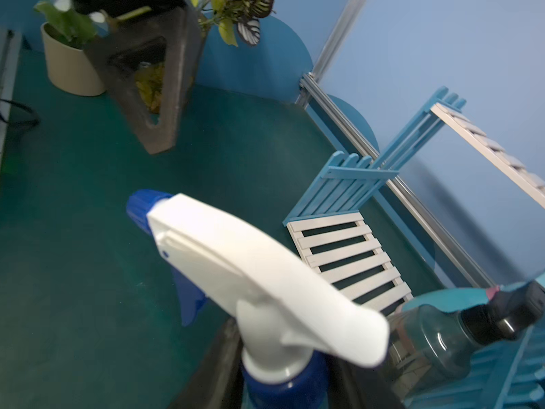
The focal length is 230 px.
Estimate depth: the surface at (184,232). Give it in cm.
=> 6.6
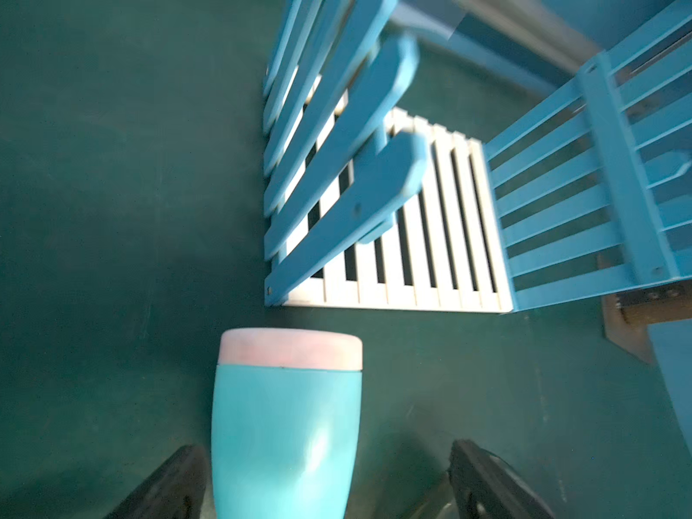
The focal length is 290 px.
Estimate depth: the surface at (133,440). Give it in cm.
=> 15.6
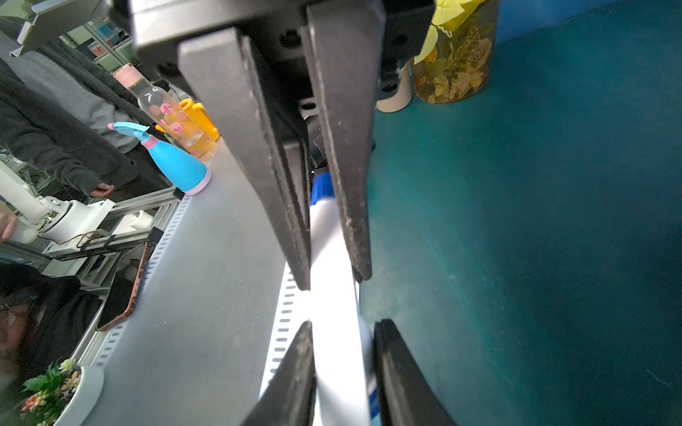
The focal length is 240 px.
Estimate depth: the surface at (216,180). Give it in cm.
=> 65.2
